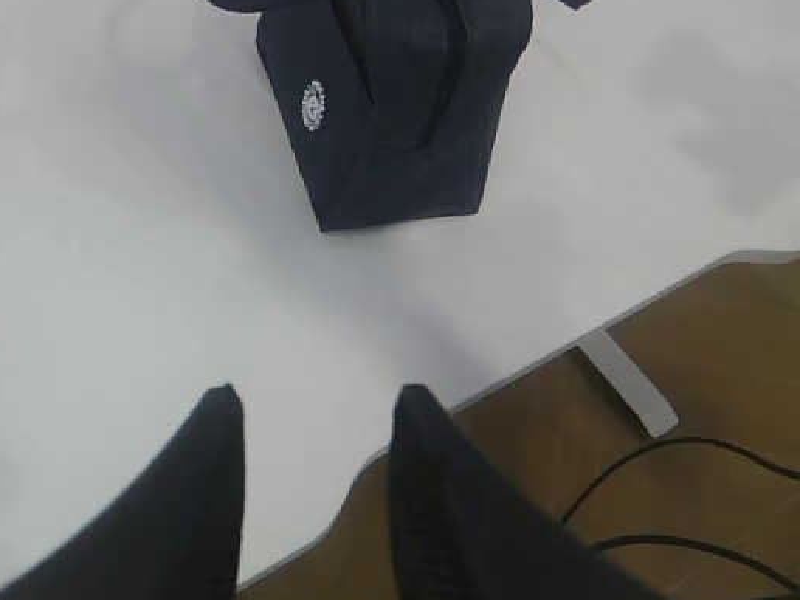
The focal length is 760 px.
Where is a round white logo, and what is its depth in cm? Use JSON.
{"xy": [312, 104], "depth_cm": 52.2}
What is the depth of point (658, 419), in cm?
115.4
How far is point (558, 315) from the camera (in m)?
0.509
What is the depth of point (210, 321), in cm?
49.5
